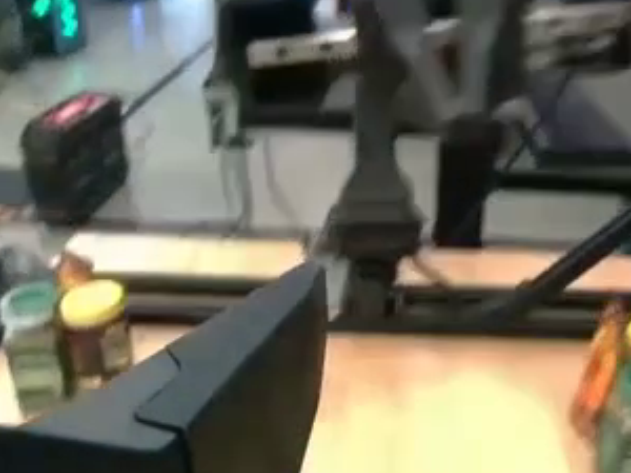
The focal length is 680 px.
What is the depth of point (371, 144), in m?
0.65
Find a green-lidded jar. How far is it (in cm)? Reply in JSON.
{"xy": [28, 305], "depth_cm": 55.9}
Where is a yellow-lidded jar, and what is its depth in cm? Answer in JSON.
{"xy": [93, 316], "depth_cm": 56.2}
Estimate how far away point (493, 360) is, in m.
0.69
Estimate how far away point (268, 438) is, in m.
0.08
